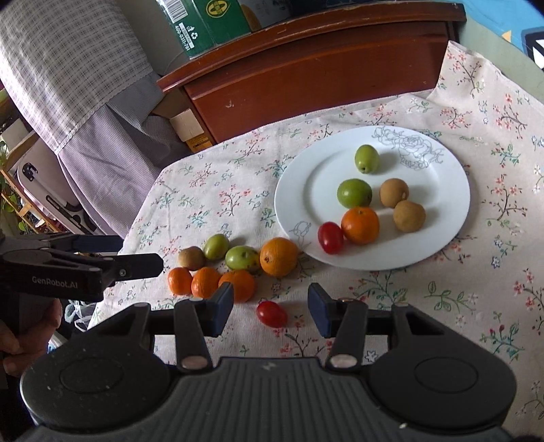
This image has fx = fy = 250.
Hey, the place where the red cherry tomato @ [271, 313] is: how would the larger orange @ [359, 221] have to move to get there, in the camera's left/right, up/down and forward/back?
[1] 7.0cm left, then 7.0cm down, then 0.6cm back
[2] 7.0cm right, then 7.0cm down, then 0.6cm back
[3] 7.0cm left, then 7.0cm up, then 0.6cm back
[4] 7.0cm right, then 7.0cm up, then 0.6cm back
[1]
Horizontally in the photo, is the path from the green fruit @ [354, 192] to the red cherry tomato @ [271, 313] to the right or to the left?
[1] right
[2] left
[2]
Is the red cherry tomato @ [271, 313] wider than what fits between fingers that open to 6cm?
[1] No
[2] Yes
[1]
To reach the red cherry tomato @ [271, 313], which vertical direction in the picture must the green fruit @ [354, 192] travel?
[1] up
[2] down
[2]
